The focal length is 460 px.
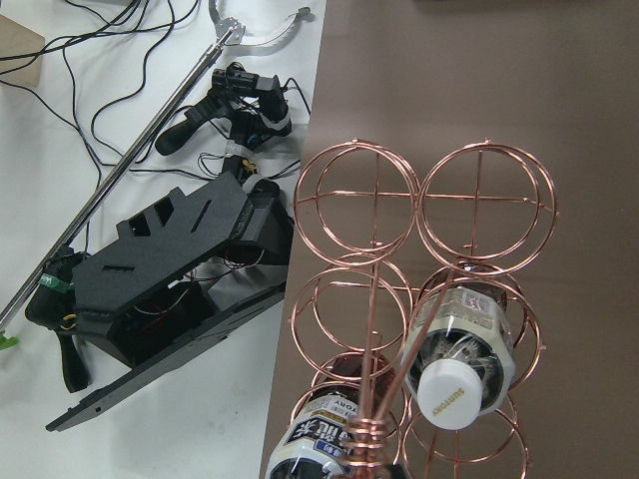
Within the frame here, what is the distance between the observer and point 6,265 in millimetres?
847

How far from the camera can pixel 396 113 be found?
1.758 ft

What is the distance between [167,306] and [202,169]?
225 mm

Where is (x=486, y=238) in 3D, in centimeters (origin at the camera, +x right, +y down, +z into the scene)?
(18.0, -0.5, 50.1)

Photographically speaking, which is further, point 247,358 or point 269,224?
point 247,358

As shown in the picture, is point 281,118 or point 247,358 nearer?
point 281,118

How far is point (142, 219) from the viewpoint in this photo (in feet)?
2.07

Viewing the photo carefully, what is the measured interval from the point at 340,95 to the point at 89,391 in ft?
2.08

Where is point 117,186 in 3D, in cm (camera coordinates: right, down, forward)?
(-34.0, -9.4, 78.0)

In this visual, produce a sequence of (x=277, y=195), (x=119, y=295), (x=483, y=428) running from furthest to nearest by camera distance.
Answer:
1. (x=277, y=195)
2. (x=119, y=295)
3. (x=483, y=428)

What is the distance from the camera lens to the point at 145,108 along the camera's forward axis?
0.78 meters

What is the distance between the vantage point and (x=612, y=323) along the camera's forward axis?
1.513 feet

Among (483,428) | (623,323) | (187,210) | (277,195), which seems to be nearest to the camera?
(623,323)

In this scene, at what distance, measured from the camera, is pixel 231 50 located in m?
0.72

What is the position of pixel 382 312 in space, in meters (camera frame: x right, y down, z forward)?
(0.072, 0.080, 0.528)

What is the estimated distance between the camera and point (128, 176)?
0.78 metres

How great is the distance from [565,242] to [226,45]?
553mm

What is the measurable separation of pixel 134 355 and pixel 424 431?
14.76 inches

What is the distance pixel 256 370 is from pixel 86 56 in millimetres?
624

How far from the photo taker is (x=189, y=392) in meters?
0.71

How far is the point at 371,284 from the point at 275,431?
0.22m

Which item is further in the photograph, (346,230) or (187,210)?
(187,210)

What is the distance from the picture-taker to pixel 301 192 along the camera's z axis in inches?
22.32
